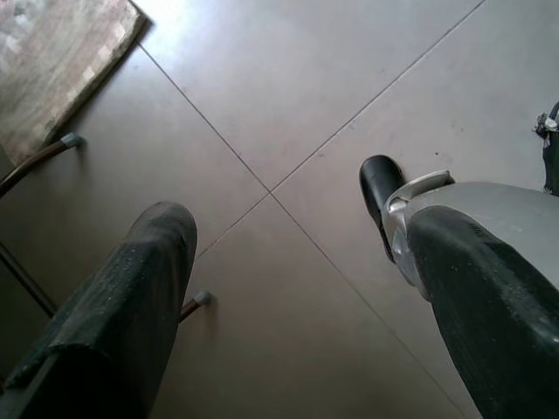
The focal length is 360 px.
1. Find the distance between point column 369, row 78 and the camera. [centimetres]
59
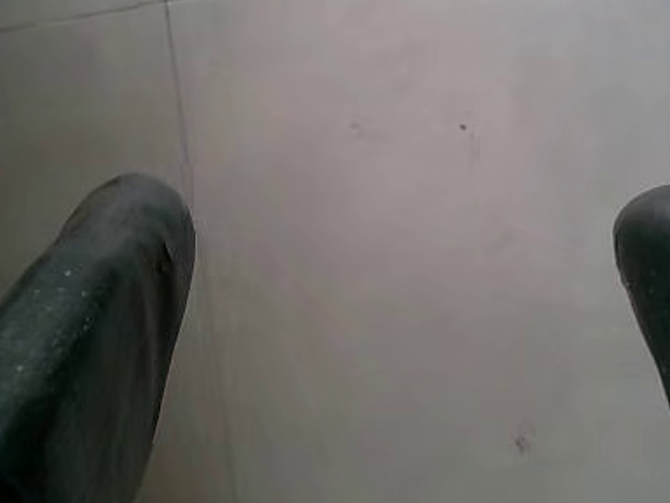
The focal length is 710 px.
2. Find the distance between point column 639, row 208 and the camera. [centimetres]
10
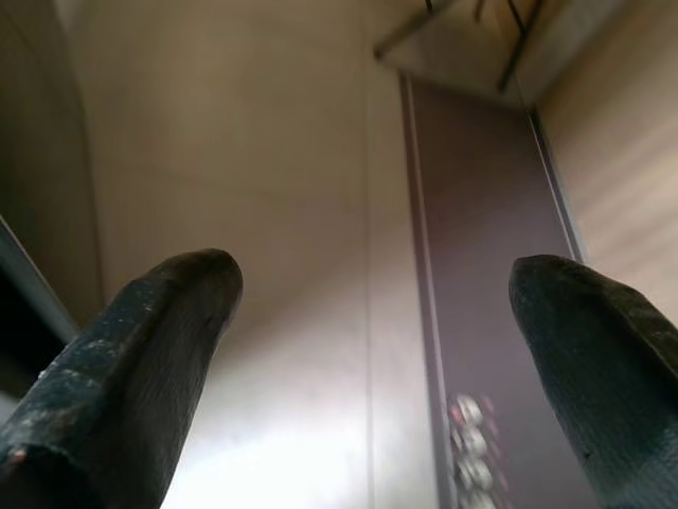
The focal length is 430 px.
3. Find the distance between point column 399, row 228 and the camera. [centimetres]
95
